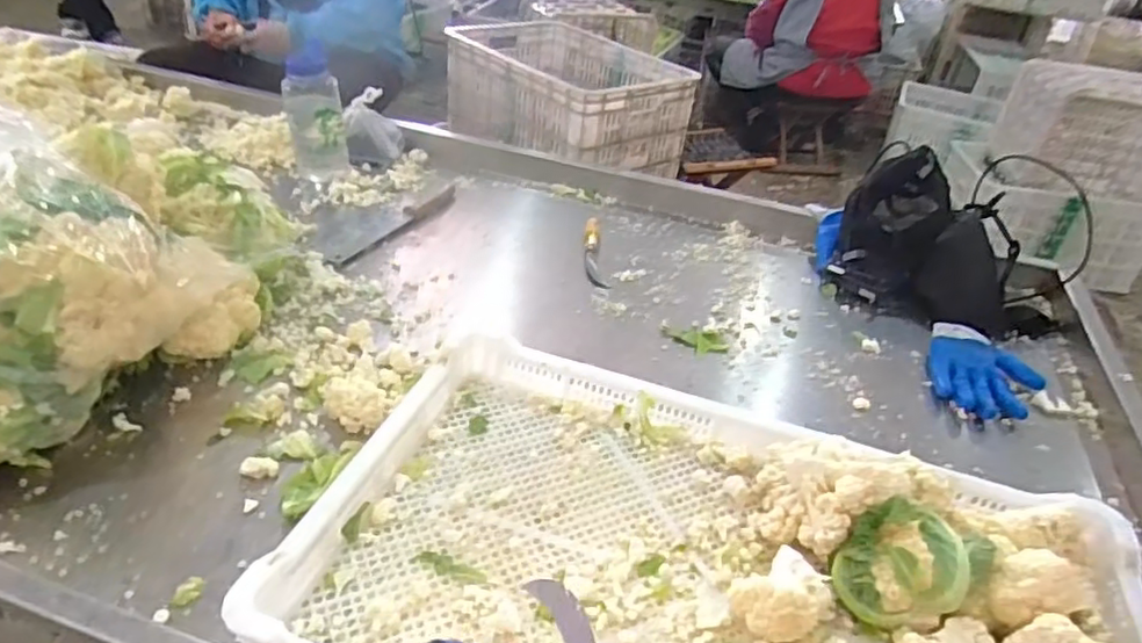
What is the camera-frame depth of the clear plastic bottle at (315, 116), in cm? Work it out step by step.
Edge pixels: (302, 45), (326, 176)
Real size across the view ~ 22.4 cm
Apparent size = sqrt((326 - 302)**2 + (176 - 45)**2) = 133 px
Focal length ~ 730 px
Distance = focal length * real size / apparent size = 730 * 22.4 / 133 = 122.9 cm
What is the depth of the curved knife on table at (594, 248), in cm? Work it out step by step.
Edge pixels: (588, 219), (600, 288)
Real size across the view ~ 11.0 cm
Apparent size = sqrt((600 - 588)**2 + (288 - 219)**2) = 70 px
Distance = focal length * real size / apparent size = 730 * 11.0 / 70 = 114.7 cm
